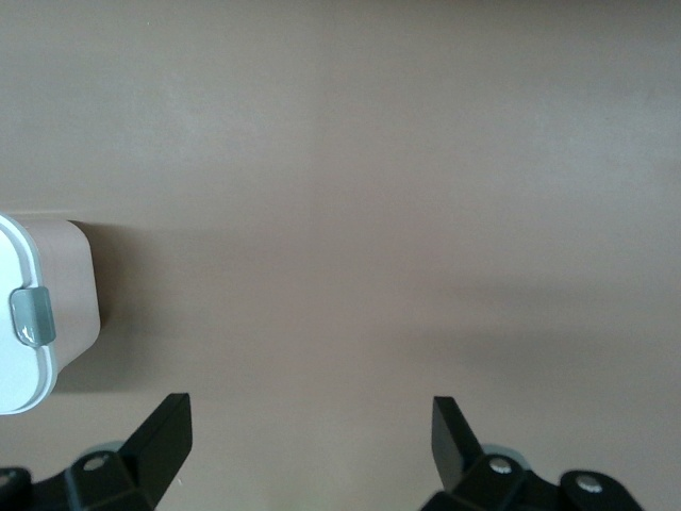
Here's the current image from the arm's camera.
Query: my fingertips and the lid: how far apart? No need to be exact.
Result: 17 in.
